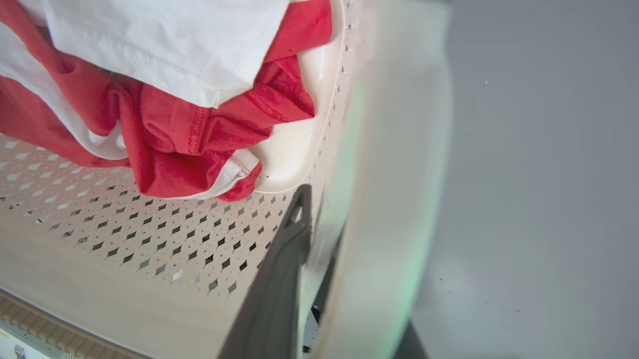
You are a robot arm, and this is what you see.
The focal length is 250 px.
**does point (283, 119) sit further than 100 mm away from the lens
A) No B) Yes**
B

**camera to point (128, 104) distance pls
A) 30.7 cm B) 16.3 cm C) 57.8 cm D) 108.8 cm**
B

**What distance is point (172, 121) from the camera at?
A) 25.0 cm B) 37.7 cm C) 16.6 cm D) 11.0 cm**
C

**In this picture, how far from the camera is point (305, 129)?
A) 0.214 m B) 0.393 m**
A

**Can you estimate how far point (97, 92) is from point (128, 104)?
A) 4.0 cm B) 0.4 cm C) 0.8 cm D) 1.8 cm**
D

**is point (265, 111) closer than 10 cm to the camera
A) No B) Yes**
A

